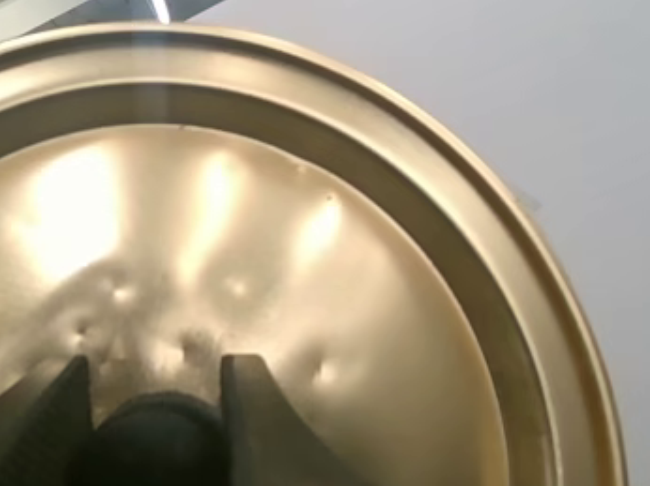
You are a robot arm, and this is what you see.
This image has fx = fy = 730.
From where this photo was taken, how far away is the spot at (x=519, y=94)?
382 mm
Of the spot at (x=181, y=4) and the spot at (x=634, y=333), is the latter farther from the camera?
no
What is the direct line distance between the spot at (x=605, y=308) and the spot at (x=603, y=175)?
68 mm
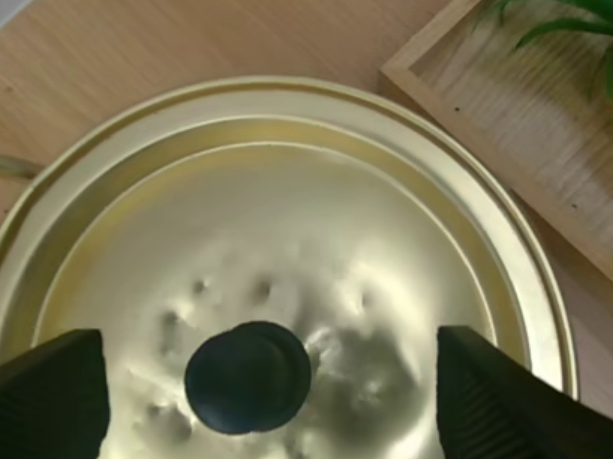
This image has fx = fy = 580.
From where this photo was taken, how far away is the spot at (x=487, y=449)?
88 mm
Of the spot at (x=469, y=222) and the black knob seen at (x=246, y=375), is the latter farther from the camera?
no
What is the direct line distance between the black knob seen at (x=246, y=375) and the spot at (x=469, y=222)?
74 mm
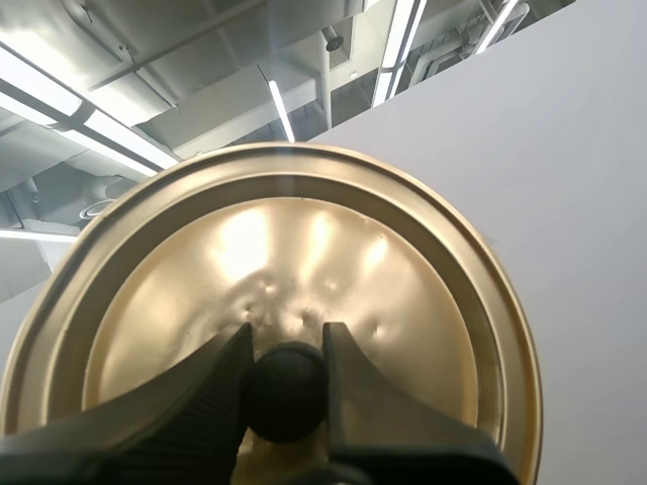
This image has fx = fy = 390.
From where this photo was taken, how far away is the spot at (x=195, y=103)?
2950 mm
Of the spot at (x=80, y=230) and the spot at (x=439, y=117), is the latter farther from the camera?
no
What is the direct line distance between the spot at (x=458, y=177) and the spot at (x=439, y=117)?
60 mm
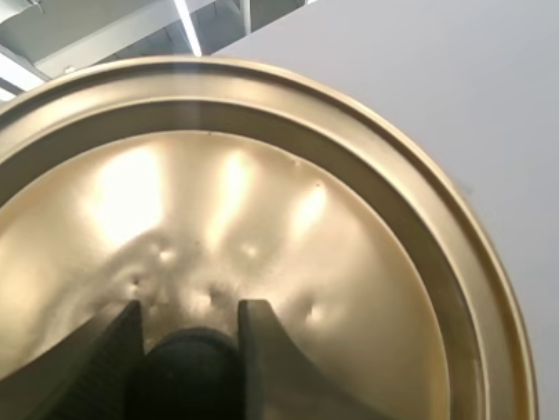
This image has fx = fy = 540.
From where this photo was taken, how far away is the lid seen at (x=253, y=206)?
143 mm
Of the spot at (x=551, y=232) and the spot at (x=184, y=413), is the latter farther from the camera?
no
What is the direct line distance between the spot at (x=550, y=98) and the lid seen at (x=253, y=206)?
317 mm
